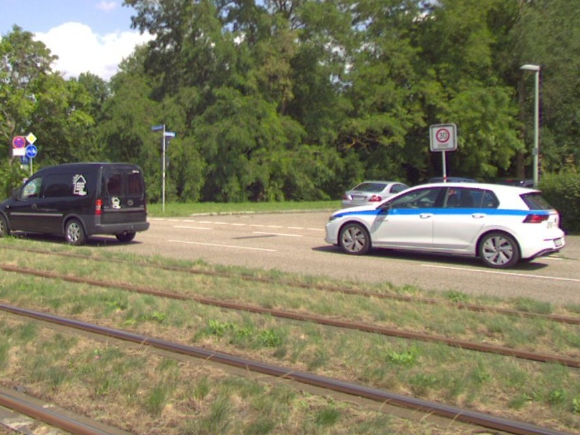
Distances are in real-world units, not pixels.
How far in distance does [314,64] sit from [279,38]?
339 centimetres

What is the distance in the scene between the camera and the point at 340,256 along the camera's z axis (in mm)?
12984

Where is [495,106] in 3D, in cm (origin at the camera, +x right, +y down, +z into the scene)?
(1200, -655, 4215)

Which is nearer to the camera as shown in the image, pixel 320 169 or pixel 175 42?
pixel 175 42

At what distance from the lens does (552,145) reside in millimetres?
48247

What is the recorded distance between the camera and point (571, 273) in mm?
11660

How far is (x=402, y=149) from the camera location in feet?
160

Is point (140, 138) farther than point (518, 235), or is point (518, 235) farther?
point (140, 138)

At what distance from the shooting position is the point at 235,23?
3932 cm

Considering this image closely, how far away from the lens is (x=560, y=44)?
44880 mm

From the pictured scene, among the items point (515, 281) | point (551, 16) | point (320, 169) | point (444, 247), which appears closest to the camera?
point (515, 281)

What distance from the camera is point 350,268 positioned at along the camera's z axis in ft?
36.4

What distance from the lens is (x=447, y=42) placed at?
47454 millimetres

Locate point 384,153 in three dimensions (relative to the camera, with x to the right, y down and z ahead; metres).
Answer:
(6.46, -4.47, 48.88)

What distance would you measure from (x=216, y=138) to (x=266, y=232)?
1755cm

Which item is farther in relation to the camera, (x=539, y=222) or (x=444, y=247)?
(x=444, y=247)

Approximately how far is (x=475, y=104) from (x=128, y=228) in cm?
3452

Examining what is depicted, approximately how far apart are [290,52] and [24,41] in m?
14.7

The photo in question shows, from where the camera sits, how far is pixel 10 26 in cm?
3408

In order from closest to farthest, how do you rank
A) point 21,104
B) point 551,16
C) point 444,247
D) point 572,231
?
point 572,231 < point 444,247 < point 21,104 < point 551,16

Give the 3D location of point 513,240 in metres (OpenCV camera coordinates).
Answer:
(3.66, 0.33, 12.15)

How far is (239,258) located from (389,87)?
102ft

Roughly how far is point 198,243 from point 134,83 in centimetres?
2424
